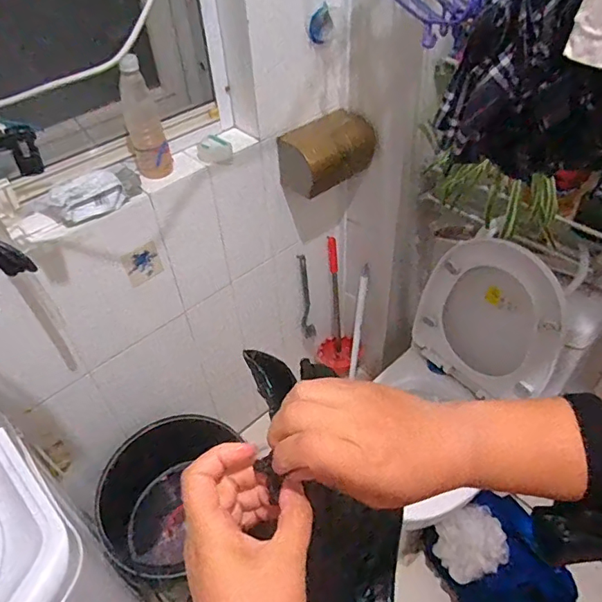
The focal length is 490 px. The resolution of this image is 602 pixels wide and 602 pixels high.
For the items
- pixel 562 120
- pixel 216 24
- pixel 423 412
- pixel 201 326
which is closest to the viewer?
pixel 423 412

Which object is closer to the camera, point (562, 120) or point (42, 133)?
point (562, 120)

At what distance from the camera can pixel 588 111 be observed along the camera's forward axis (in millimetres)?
498

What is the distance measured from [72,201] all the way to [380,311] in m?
1.002

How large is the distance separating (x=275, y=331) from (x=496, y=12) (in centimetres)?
119.0

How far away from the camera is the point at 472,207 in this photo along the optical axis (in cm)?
120.6

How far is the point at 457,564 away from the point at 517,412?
1.088 m

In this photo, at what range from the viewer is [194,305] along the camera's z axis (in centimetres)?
122.2

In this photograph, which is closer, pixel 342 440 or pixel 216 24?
pixel 342 440

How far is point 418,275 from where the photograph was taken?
1.501m

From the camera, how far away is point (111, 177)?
91.4 cm

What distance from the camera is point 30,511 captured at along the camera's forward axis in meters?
0.728

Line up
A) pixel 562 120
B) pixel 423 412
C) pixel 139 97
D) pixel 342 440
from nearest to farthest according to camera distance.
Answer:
pixel 342 440 < pixel 423 412 < pixel 562 120 < pixel 139 97

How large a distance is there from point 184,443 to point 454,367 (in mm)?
740

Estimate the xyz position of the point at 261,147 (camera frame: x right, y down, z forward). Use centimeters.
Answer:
(-9.0, -34.8, 111.2)

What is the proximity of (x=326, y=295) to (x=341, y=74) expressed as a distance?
66.9 cm

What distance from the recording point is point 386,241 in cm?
142.8

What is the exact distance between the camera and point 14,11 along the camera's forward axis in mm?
857

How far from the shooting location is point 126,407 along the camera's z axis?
3.981 feet

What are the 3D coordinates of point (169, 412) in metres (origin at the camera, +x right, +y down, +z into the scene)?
(-0.347, 0.294, 1.302)

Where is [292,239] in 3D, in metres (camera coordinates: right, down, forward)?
(-0.025, -0.177, 1.407)

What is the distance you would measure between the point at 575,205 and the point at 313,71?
63.8 cm

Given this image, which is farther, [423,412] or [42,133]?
[42,133]
